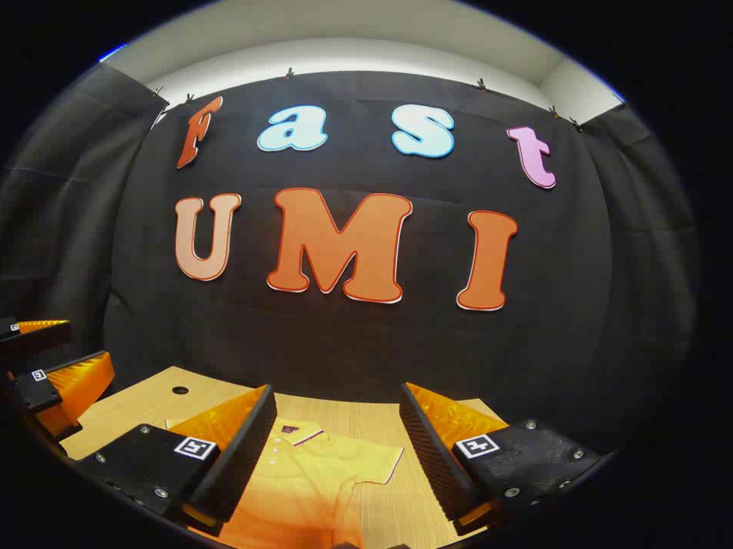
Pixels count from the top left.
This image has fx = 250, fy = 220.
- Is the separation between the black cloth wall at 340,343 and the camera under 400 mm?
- no
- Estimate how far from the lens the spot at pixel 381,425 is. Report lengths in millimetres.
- Its depth is about 510 mm.
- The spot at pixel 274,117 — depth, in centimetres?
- About 55.2 cm.
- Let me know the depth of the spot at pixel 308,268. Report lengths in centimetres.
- Estimated at 58.9 cm.
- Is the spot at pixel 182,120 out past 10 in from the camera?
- yes
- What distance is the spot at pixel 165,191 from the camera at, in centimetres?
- Approximately 57.7 cm.
